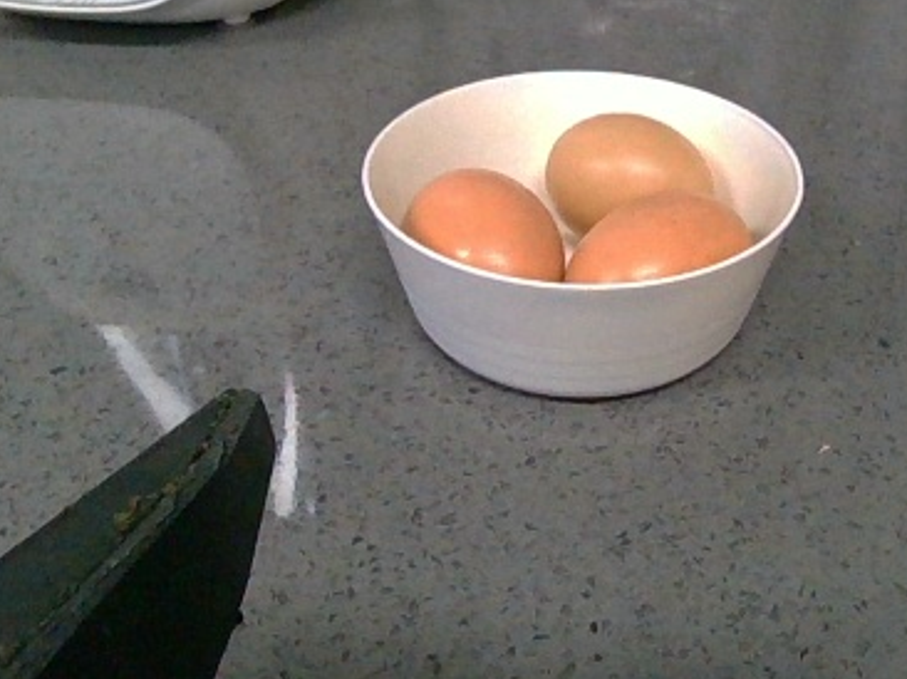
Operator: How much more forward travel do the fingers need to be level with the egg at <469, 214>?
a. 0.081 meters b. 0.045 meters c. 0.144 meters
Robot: c
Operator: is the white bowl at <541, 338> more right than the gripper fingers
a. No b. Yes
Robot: a
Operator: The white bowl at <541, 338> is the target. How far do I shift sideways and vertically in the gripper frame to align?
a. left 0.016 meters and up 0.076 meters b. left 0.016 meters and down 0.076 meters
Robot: b
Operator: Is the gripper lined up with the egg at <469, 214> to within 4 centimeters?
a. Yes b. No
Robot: b
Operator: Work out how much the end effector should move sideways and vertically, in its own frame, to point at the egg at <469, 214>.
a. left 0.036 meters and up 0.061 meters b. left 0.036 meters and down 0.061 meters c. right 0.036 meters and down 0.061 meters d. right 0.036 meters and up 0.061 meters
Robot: b
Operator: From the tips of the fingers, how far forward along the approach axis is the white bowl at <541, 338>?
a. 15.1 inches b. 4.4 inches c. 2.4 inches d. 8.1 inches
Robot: b
